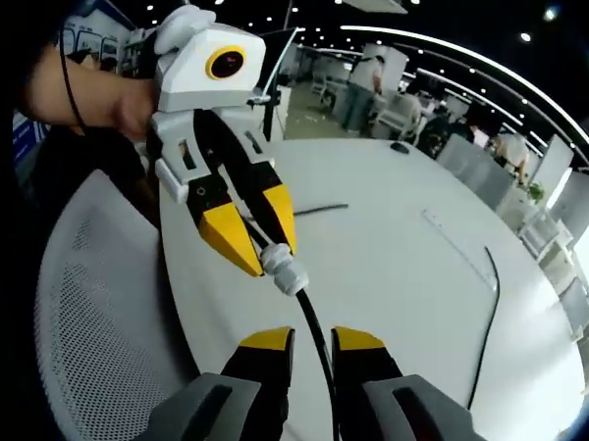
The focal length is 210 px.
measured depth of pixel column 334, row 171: 55 centimetres
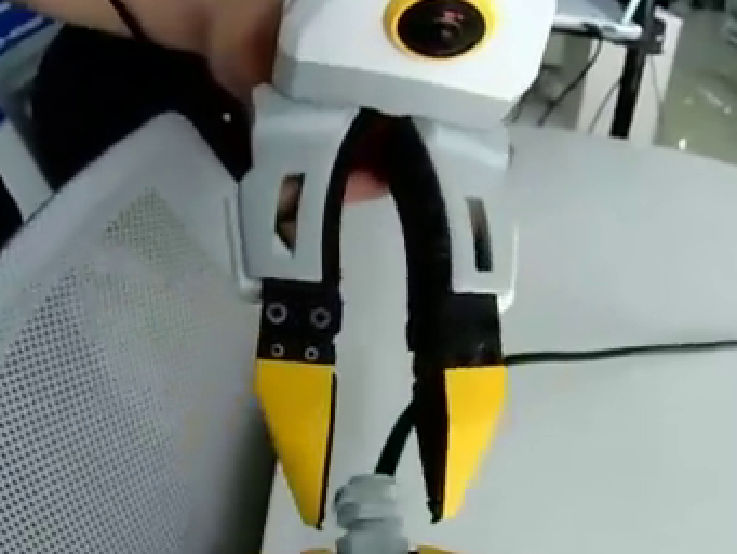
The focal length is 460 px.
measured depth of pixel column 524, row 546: 20 centimetres
